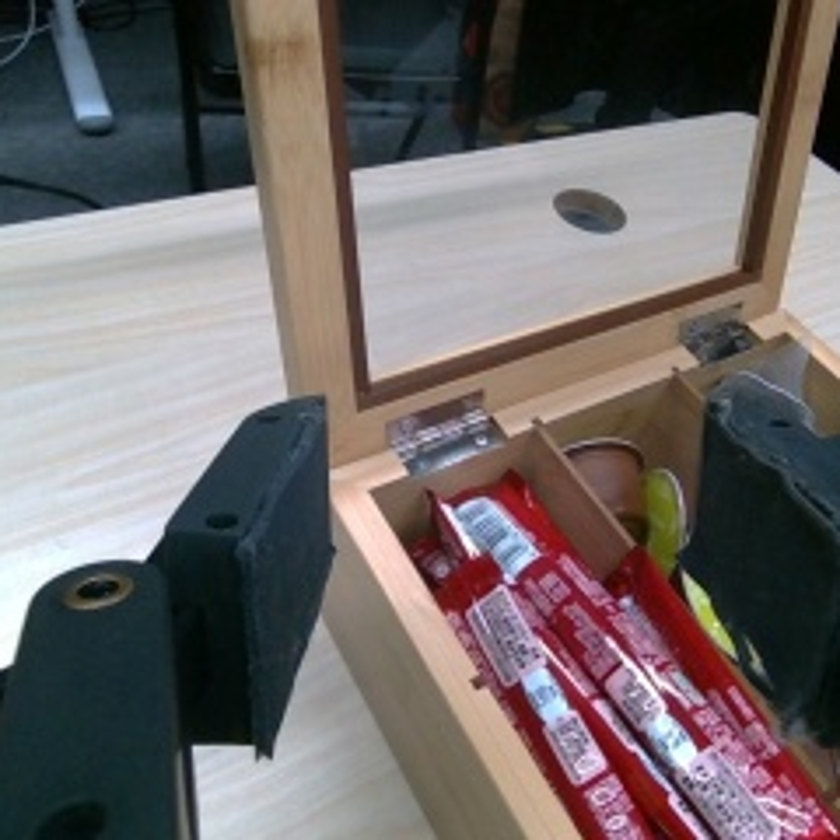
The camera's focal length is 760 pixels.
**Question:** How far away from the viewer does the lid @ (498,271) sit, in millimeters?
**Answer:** around 256 millimeters

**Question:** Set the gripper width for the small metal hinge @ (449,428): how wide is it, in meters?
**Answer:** around 0.019 meters

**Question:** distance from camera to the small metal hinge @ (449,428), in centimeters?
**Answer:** around 25.8 centimeters

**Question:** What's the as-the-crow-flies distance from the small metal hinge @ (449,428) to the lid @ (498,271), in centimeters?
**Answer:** around 5.6 centimeters

